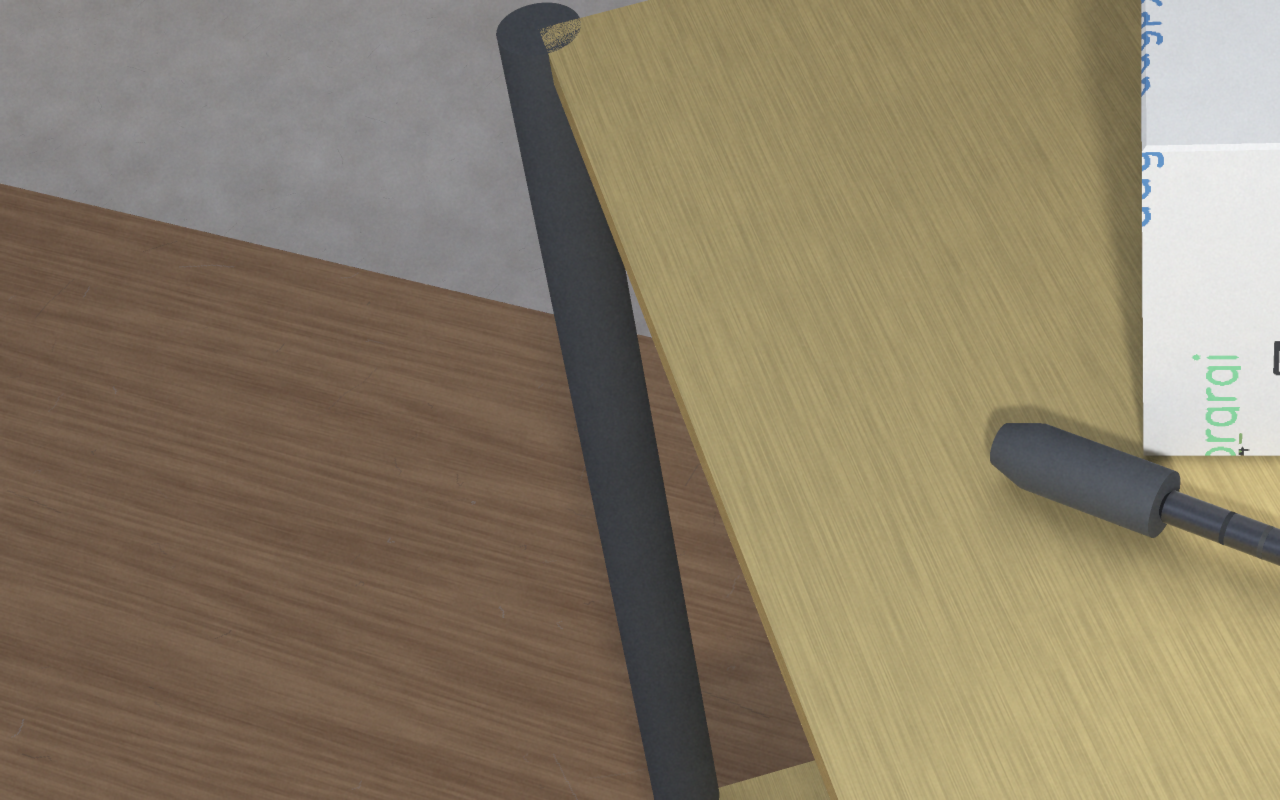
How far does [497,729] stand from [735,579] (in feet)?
0.449

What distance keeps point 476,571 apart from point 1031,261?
31.76 inches

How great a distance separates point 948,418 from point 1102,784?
0.308 feet

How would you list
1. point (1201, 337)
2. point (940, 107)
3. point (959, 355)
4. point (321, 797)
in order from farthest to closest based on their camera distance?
point (321, 797) > point (940, 107) > point (959, 355) > point (1201, 337)

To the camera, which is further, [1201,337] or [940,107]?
[940,107]

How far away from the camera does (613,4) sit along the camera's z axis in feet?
9.376

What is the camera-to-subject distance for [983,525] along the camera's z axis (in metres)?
0.534

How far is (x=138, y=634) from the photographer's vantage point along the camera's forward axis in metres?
1.366

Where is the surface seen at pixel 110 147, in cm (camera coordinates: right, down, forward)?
(-52.5, -25.1, 279.8)

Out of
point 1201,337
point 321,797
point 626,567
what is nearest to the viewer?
point 1201,337

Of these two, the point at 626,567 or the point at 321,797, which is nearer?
the point at 626,567

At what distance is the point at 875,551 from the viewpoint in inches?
20.98

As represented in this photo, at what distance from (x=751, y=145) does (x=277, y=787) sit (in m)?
0.731

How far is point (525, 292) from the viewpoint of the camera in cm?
256.7

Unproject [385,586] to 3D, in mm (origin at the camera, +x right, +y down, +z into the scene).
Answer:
(-123, 90, 1367)

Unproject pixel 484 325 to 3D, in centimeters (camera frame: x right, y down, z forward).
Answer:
(-8.2, -3.9, 149.1)

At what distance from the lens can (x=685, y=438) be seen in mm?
1412

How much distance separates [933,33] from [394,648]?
74.8 cm

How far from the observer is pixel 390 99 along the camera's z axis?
9.169ft

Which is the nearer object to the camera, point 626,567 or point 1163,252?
point 1163,252

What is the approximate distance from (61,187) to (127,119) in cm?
11.1

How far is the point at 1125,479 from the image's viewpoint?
0.520 m

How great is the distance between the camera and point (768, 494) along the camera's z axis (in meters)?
0.547
